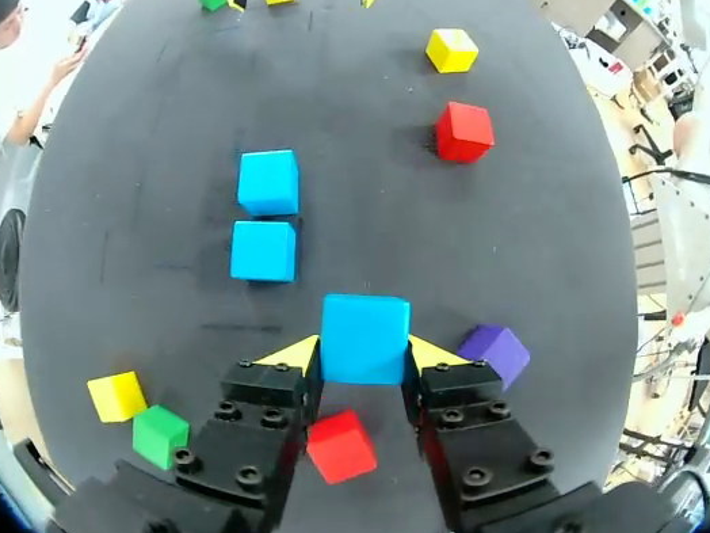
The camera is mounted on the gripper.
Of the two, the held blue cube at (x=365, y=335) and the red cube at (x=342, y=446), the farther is the red cube.
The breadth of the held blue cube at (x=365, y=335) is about 3.1 centimeters.
